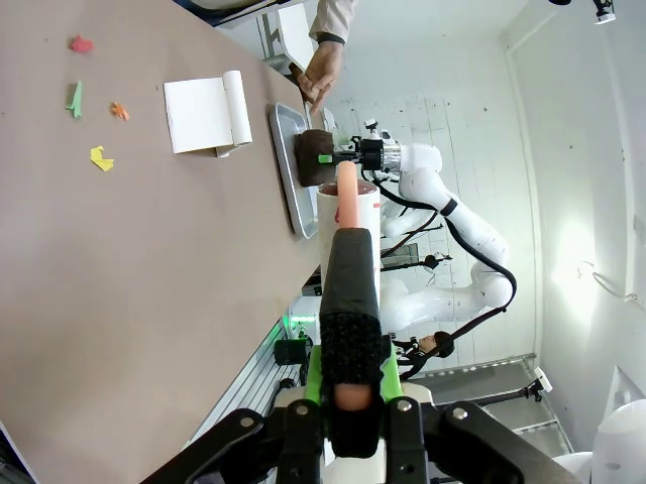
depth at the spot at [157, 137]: 42 cm
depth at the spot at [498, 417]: 318 cm
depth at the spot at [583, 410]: 245 cm
